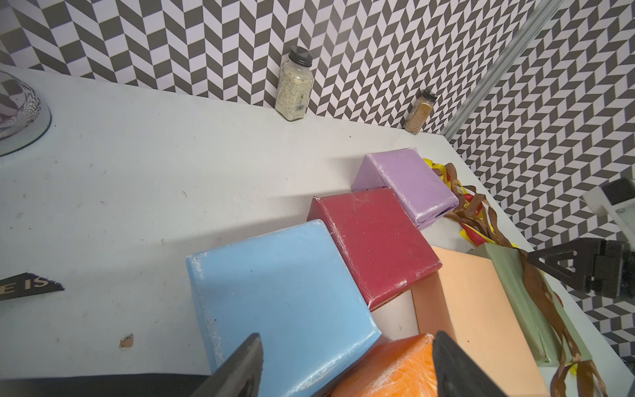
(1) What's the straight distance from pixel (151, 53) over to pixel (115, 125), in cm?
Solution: I'd say 14.1 cm.
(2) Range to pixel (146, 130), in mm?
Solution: About 335 mm from the camera.
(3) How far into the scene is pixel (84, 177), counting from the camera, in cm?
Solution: Close to 26.2 cm.
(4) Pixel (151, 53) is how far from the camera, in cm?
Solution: The depth is 37.2 cm.
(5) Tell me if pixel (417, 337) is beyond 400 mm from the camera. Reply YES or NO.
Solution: NO
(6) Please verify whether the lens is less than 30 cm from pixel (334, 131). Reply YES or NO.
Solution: NO
